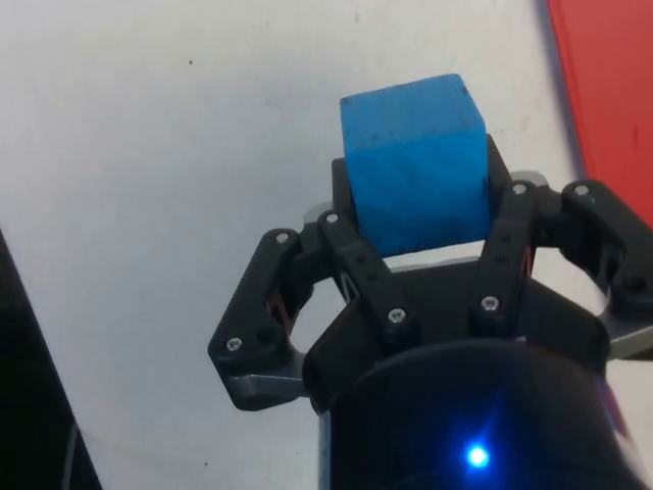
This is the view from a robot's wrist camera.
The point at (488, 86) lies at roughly 0.42 m from the camera.
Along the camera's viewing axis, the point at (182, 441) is 0.63 m out.
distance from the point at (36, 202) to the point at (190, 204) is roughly 0.12 m
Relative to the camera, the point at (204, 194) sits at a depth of 0.47 m.
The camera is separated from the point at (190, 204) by 0.48 m.
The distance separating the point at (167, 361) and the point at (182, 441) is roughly 0.11 m.
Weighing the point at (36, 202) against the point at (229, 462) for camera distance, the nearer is the point at (36, 202).
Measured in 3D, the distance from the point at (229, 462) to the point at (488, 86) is 0.45 m.
